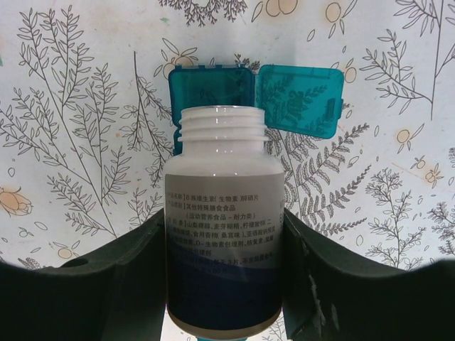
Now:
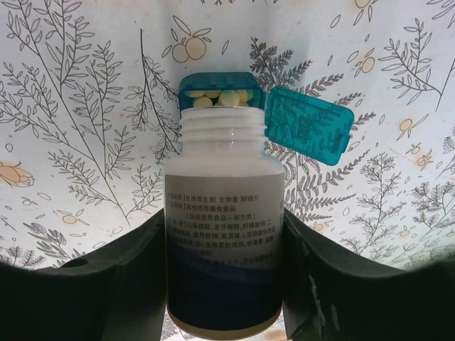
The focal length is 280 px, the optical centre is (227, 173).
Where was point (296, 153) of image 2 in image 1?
[293, 170]
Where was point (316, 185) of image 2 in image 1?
[320, 208]
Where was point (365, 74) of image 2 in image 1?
[350, 85]
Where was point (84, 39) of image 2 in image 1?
[84, 63]
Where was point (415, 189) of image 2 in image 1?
[432, 211]
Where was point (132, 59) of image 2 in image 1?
[127, 79]
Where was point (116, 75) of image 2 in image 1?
[113, 95]
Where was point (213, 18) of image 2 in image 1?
[198, 38]
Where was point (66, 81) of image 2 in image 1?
[67, 103]
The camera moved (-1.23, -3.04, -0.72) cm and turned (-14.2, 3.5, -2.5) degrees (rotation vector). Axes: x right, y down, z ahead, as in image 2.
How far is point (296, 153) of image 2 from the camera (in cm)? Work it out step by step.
Match in image 1: (293, 170)
Lens distortion: small
Without the rotation = (293, 170) rotated by (14.2, -3.5, 2.5) degrees = (279, 102)
Disparity in y = 102 − 153 = -51 px
Pixels from centre = 102 − 173 = -71 px
Depth = (focal length × move down − pixels from centre × move ahead) ÷ disparity = (280 × (-3.04) − (-71) × (-0.72)) ÷ (-51) = (-851.2 − 51.12) ÷ (-51) = -902.32 ÷ (-51) = 17.7 cm
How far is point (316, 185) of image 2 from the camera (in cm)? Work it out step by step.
Match in image 1: (320, 208)
Lens distortion: small
Without the rotation = (320, 208) rotated by (14.2, -3.5, 2.5) degrees = (301, 142)
Disparity in y = 142 − 185 = -43 px
Pixels from centre = 142 − 173 = -31 px
Depth = (focal length × move down − pixels from centre × move ahead) ÷ disparity = (280 × (-3.04) − (-31) × (-0.72)) ÷ (-43) = (-851.2 − 22.32) ÷ (-43) = -873.52 ÷ (-43) = 20.3 cm
